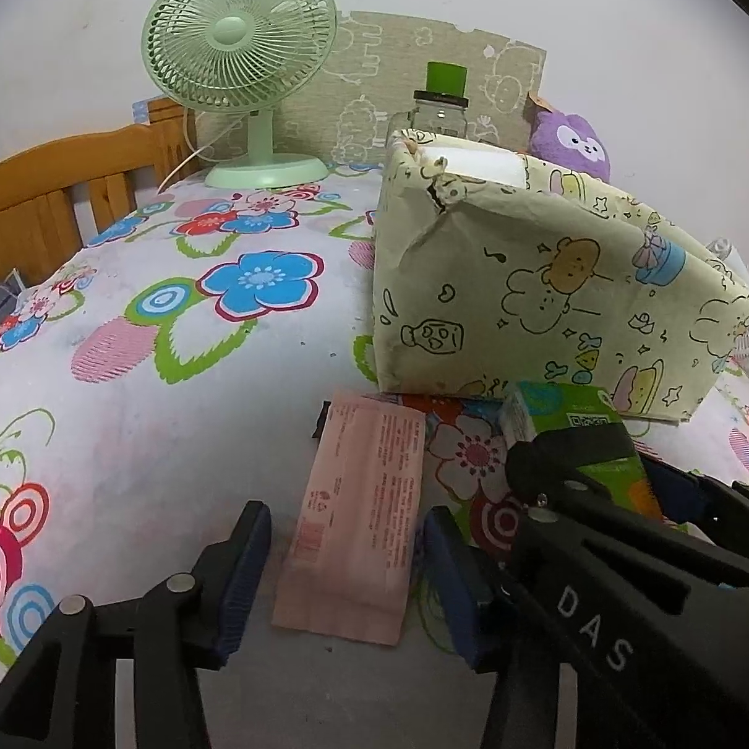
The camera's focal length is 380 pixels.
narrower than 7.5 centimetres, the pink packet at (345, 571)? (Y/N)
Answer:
Y
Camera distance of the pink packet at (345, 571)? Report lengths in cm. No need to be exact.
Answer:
11 centimetres
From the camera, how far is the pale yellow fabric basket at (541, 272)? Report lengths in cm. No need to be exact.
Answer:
11 centimetres
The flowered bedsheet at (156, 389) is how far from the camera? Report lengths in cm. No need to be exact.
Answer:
17 centimetres
